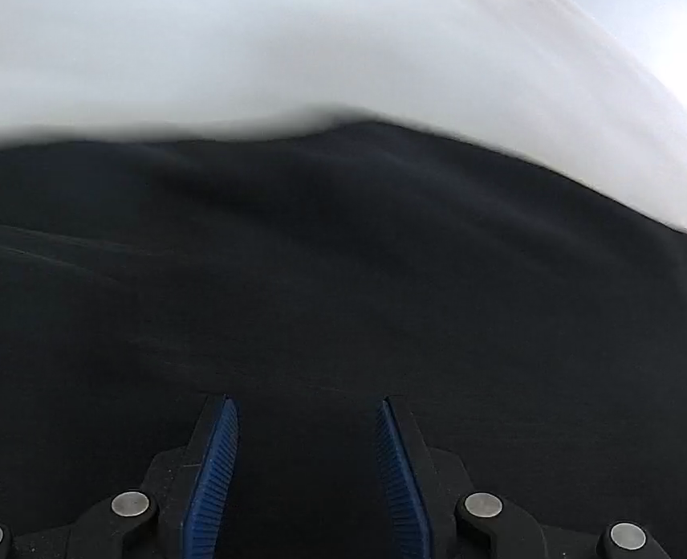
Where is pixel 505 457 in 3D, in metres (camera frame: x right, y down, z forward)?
(0.047, 0.050, 0.131)

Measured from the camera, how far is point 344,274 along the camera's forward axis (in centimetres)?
15.1

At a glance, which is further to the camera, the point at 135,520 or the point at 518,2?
the point at 518,2

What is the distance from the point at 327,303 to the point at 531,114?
279mm

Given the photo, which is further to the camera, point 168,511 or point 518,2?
point 518,2

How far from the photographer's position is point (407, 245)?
163mm

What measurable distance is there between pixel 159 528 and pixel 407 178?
145 millimetres

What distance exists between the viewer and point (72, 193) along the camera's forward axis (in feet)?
0.441

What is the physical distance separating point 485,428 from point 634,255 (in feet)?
0.489

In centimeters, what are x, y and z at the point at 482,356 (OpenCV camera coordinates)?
(4.3, 2.4, 14.9)

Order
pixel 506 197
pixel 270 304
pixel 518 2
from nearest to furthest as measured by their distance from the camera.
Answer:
pixel 270 304 → pixel 506 197 → pixel 518 2

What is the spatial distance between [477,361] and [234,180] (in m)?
0.095

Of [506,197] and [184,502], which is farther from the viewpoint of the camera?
[506,197]

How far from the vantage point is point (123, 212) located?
0.137 m

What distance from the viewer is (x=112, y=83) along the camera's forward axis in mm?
224

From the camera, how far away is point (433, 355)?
0.144 metres

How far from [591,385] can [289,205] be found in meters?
0.122

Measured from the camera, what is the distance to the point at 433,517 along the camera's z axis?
70mm

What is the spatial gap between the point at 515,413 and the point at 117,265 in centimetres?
12.3

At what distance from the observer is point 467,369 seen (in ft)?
0.475

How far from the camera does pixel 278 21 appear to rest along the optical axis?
1.044 ft

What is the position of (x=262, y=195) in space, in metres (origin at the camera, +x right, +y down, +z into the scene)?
(-0.025, -0.027, 0.154)

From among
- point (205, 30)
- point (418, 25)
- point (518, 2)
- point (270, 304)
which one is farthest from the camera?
point (518, 2)
